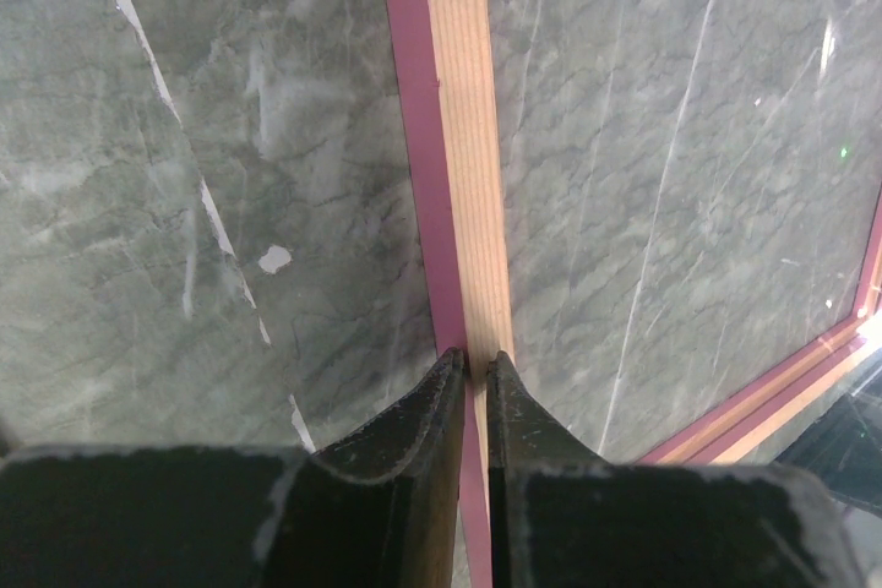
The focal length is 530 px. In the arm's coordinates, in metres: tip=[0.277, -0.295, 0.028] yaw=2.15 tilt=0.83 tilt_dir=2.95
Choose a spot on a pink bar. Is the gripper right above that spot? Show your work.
Pink bar: pixel (440, 241)
Spot straight below the gripper: (442, 338)
Gap right in the picture ≈ -0.007 m
Gap up in the picture ≈ 0.033 m
Picture right, in the arm's axes = (cos(yaw), sin(yaw)) = (cos(2.15), sin(2.15)) = (-0.547, 0.837)
Picture up, in the arm's axes = (-sin(yaw), cos(yaw)) = (-0.837, -0.547)
Move = gap right × picture right + gap up × picture up = -0.007 × (-0.547, 0.837) + 0.033 × (-0.837, -0.547) = (-0.024, -0.024) m
Goal = tip + move = (0.277, -0.295) + (-0.024, -0.024) = (0.253, -0.319) m
Distance to move = √((-0.024)² + (-0.024)²) = 0.034 m
Lined up (within 0.02 m)? 0.034 ≥ 0.02, so no
